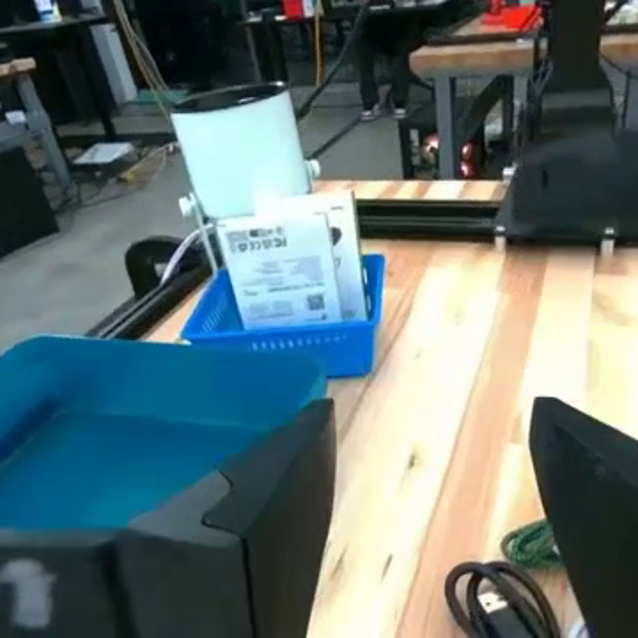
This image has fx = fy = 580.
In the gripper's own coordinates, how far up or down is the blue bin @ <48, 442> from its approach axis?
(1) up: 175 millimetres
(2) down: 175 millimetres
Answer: 2
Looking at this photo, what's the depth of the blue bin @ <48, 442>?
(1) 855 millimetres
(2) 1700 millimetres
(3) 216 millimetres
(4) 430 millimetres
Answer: 4
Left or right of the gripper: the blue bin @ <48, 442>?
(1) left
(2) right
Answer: 1
